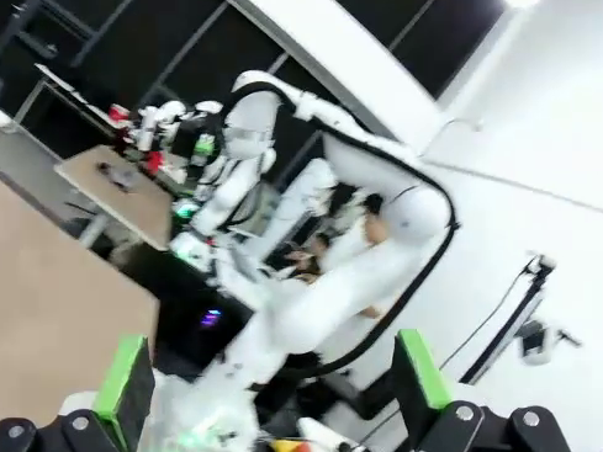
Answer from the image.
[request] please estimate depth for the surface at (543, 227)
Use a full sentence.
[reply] Relative to the camera, the surface at (543, 227) sits at a depth of 2984mm.
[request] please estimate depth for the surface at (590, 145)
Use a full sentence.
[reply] Relative to the camera, the surface at (590, 145) sits at a depth of 2973mm.
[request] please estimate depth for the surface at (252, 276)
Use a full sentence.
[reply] Relative to the camera, the surface at (252, 276) sits at a depth of 2470mm.
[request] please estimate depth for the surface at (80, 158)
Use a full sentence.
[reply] Relative to the camera, the surface at (80, 158) sits at a depth of 2013mm.
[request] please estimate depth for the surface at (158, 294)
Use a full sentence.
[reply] Relative to the camera, the surface at (158, 294) sits at a depth of 2057mm.
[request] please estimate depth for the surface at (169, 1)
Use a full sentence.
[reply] Relative to the camera, the surface at (169, 1) sits at a depth of 4420mm.
